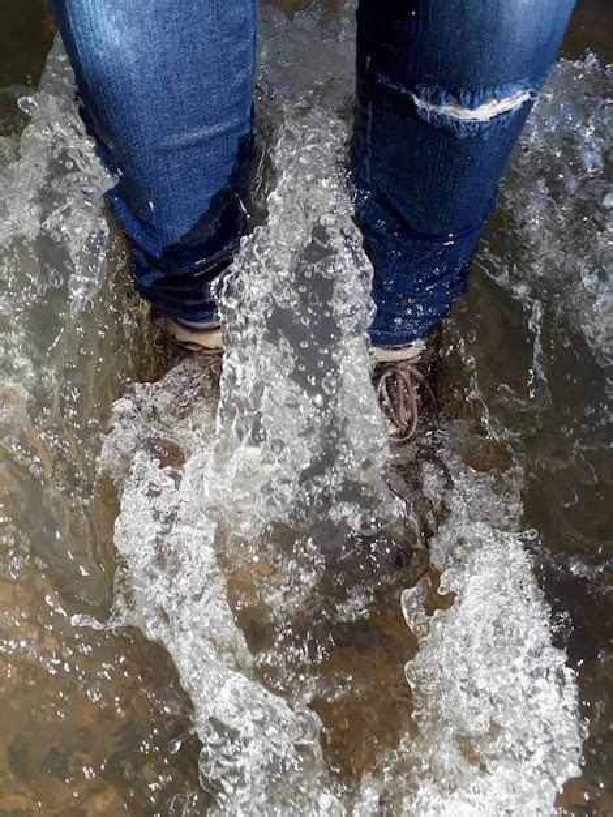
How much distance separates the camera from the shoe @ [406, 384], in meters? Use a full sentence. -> The z-distance from the camera to the shoe @ [406, 384] is 1.469 meters.
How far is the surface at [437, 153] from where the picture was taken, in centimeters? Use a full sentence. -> The estimated depth of the surface at [437, 153] from the camera is 112.3 centimeters.
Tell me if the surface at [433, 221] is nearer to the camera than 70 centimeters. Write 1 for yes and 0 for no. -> 0
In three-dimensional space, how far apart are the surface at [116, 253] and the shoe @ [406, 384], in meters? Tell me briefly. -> Straight-line distance, the surface at [116, 253] to the shoe @ [406, 384]: 0.355 meters.
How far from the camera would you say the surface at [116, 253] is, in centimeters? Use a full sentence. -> The z-distance from the camera to the surface at [116, 253] is 140.1 centimeters.
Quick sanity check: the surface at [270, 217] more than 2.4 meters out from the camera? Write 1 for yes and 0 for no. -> 0
